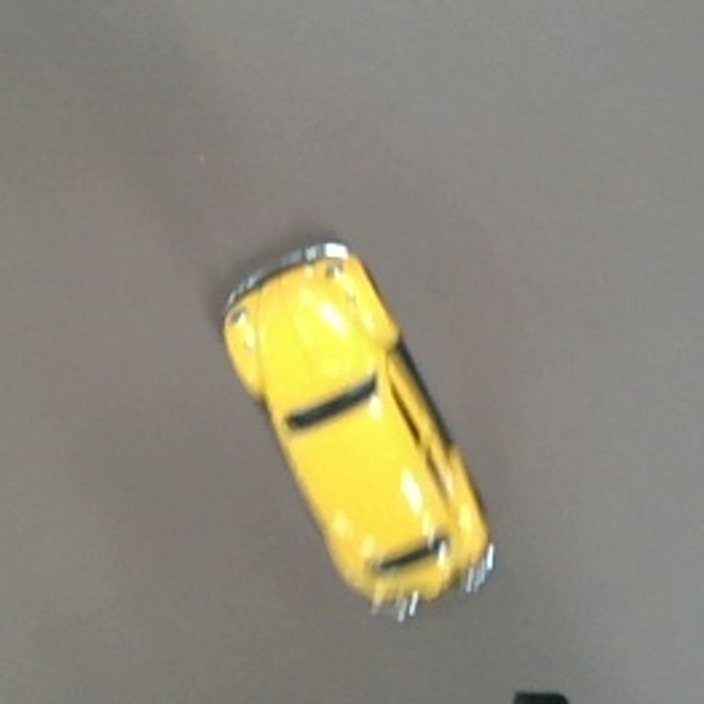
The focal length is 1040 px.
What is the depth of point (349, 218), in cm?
31.0
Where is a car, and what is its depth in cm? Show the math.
Pixel: (360, 467)
Edges: (274, 265), (440, 592)
Apparent size = sqrt((440 - 274)**2 + (592 - 265)**2) = 367 px
True size ~ 10.6 cm
Distance from the camera = focal length * true size / apparent size = 1040 * 10.6 / 367 = 30.0 cm
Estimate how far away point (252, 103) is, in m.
0.307
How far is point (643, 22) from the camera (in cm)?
29.0
